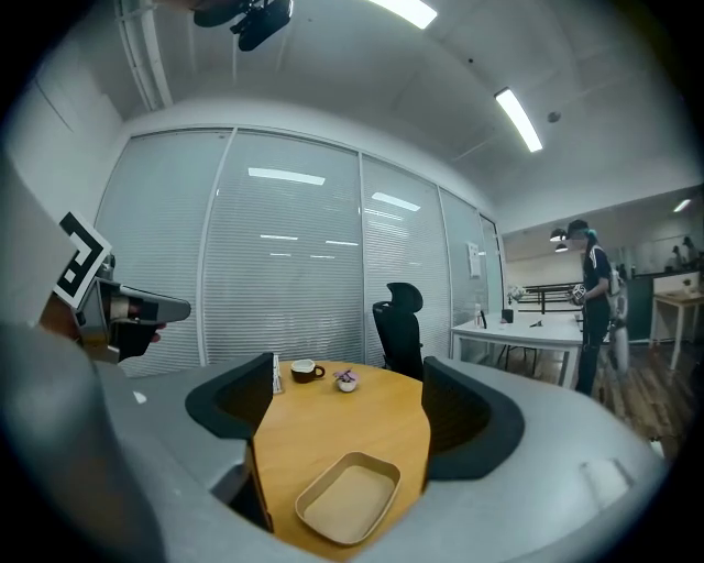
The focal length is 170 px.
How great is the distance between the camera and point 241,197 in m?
0.871

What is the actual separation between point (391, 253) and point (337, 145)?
100.4 centimetres

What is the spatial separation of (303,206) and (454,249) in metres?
1.582

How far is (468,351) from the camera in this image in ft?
5.264

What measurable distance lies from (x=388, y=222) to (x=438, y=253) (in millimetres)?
623

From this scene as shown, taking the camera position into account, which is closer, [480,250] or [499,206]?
[480,250]

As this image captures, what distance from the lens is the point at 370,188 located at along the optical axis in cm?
124.8

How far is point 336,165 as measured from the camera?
3.778 feet

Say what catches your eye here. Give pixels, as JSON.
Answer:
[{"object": "container", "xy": [347, 497]}]

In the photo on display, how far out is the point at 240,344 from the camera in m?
0.808

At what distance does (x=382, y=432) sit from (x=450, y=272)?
1625 mm

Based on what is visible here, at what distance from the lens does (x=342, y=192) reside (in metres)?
1.150

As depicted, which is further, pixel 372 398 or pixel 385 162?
pixel 385 162

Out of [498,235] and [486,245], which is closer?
[486,245]

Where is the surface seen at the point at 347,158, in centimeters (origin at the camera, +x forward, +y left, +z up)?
(120.0, 3.4, 99.1)

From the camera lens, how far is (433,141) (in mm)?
1747

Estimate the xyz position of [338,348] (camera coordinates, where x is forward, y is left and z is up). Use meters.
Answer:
(1.030, 0.083, -0.449)

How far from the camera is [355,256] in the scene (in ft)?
3.744
